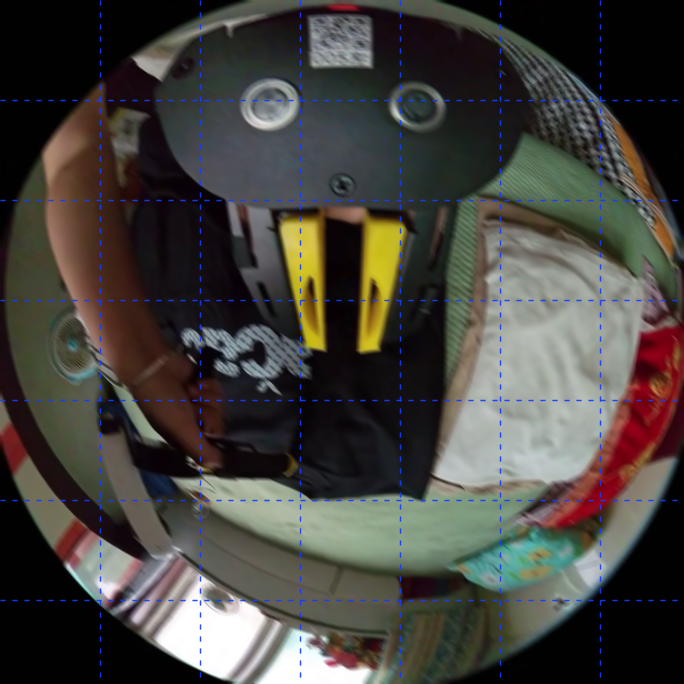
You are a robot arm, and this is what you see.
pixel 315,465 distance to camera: 398 millimeters
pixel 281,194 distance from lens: 48 millimeters
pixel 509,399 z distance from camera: 211 millimeters
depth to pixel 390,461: 332 millimeters
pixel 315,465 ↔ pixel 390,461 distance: 172 millimeters
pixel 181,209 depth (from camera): 311 millimeters
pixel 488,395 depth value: 226 millimeters
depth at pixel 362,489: 382 millimeters
